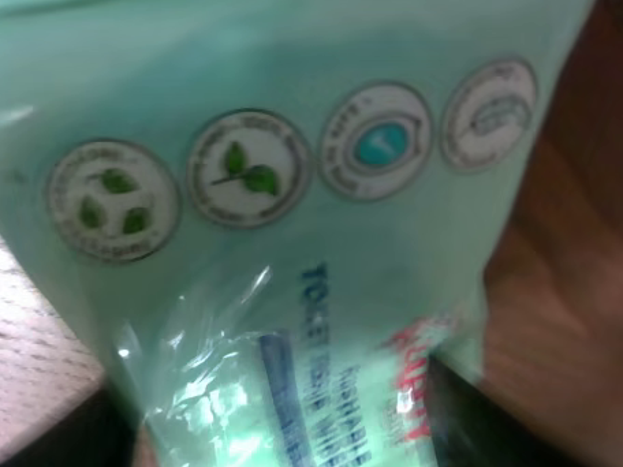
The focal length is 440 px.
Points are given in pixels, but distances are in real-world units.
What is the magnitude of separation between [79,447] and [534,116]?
9.8 cm

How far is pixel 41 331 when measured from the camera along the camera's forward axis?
0.08 metres

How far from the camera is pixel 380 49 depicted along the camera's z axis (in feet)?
0.21

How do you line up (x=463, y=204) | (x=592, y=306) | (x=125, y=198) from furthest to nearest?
(x=592, y=306), (x=463, y=204), (x=125, y=198)

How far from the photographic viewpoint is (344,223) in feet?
0.26

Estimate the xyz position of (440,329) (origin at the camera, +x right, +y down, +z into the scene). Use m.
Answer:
(0.030, 0.023, 0.107)

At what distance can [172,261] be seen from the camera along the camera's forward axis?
0.236 feet

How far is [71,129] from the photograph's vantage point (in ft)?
0.18

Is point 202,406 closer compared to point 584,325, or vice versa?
point 202,406

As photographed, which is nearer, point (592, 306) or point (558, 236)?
point (558, 236)

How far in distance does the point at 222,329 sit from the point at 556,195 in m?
0.07

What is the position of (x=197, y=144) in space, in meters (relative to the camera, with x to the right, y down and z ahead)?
(-0.016, -0.013, 0.062)

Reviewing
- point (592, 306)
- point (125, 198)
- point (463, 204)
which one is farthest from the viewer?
point (592, 306)

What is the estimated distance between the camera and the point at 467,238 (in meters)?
0.09

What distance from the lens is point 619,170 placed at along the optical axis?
9.7cm

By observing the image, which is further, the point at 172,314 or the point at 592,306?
the point at 592,306

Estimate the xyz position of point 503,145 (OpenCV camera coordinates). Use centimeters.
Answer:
(3.4, -1.6, 8.3)

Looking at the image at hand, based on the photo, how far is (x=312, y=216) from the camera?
0.248 ft

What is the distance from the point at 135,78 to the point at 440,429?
89 mm

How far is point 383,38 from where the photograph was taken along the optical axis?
62 millimetres

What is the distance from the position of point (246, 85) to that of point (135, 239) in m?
0.03

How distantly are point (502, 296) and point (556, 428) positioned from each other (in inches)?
3.33
